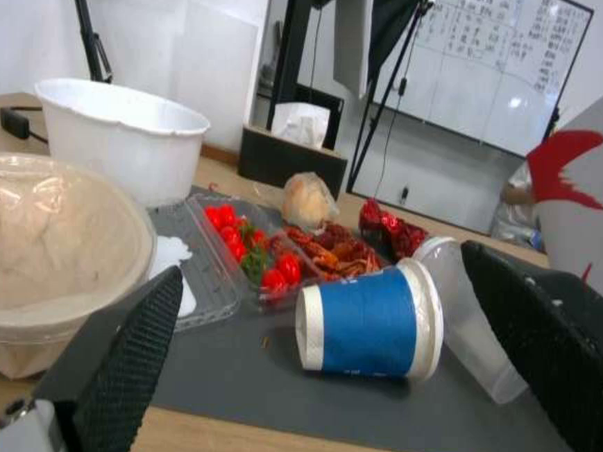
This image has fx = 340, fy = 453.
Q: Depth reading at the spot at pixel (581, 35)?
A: 250.8 cm.
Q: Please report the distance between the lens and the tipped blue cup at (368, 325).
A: 26.8 cm.
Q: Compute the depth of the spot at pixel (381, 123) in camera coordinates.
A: 281.5 cm.
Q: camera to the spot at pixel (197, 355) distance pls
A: 25.7 cm.
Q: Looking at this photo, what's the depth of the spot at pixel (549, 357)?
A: 7.7 cm.
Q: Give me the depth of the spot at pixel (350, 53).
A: 131.6 cm.
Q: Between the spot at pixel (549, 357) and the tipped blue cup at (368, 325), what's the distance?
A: 19.5 cm.
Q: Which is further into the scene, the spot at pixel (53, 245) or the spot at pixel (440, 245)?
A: The spot at pixel (440, 245).
